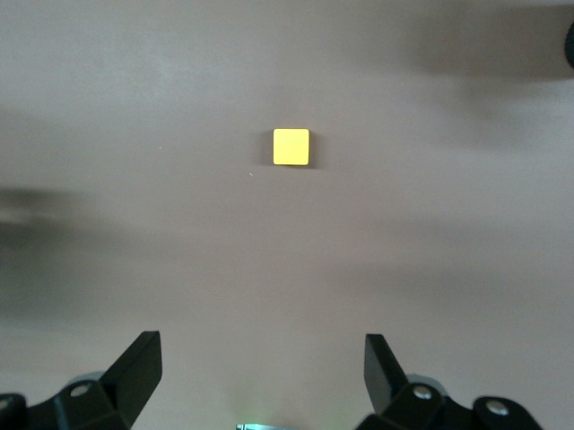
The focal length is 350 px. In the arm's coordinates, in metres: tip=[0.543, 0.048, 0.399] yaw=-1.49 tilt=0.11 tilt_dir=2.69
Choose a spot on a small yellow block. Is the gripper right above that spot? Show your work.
Small yellow block: at (290, 141)
Where the gripper would land: (294, 201)
Error right in the image ≈ -0.004 m
Error up in the image ≈ 0.093 m
Image right, in the arm's axes = (cos(yaw), sin(yaw)) = (cos(-1.49), sin(-1.49)) = (0.081, -0.997)
Image up, in the arm's axes = (-sin(yaw), cos(yaw)) = (0.997, 0.081)
Move = error right × image right + error up × image up = -0.004 × (0.081, -0.997) + 0.093 × (0.997, 0.081) = (0.092, 0.012) m
Target = tip + move = (0.543, 0.048) + (0.092, 0.012) = (0.635, 0.060) m
Distance to move = √(0.092² + 0.012²) = 0.093 m
Lined up (within 0.02 m)? 0.093 ≥ 0.02, so no
